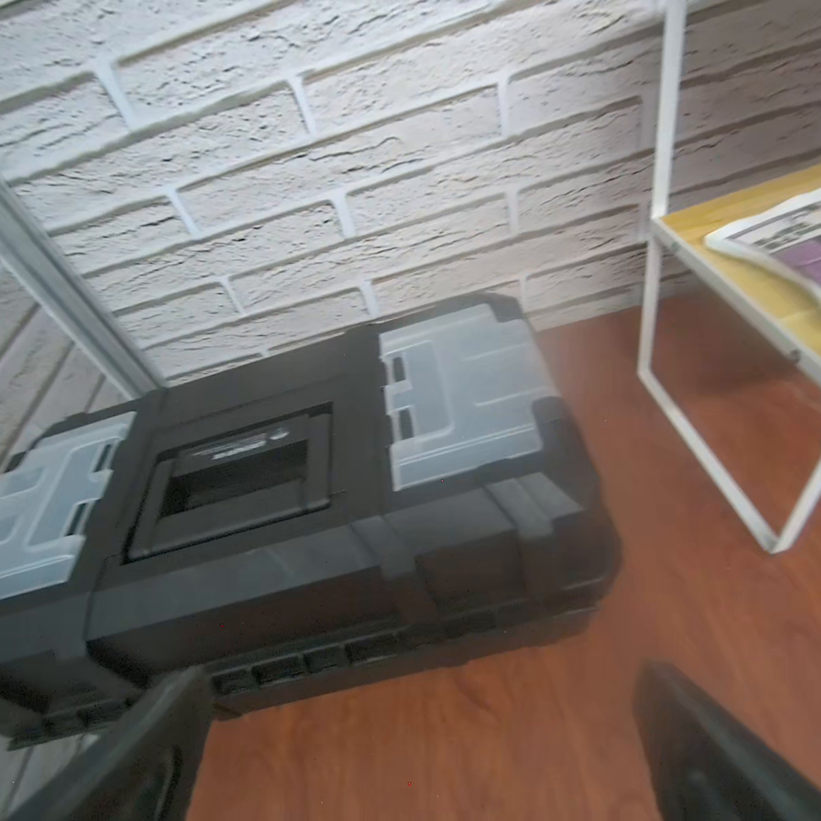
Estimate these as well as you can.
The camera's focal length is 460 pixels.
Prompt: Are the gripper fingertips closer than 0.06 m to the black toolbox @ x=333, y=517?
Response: No.

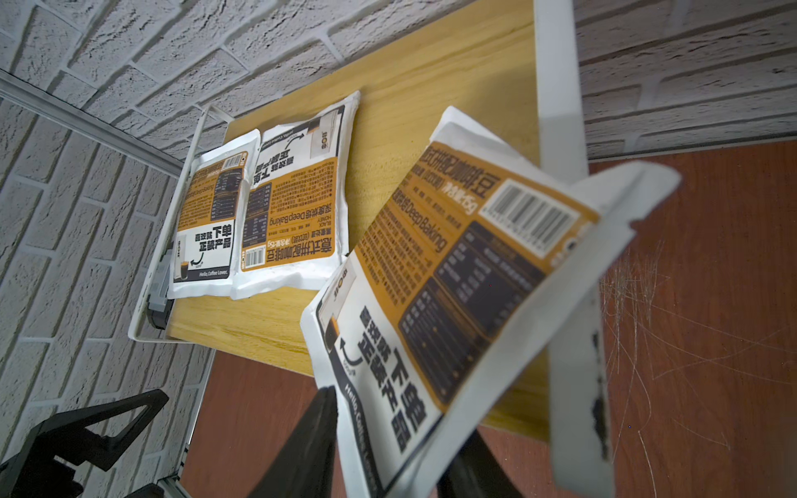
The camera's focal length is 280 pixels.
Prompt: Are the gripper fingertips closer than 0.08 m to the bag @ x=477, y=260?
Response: Yes.

